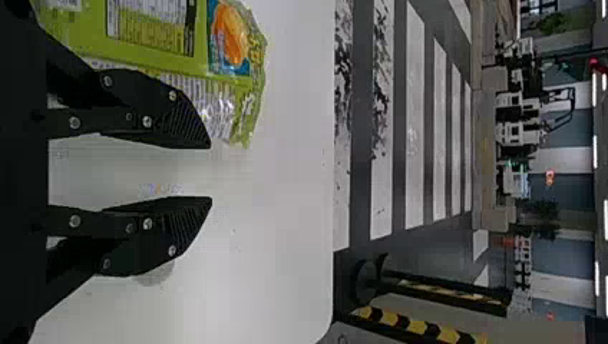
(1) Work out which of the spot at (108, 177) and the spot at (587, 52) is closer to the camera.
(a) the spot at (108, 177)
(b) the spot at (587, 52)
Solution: a
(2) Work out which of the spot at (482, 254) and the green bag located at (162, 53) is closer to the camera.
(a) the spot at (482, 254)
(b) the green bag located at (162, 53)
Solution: b
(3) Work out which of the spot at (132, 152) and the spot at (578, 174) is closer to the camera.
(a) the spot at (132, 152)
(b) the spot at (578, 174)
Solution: a
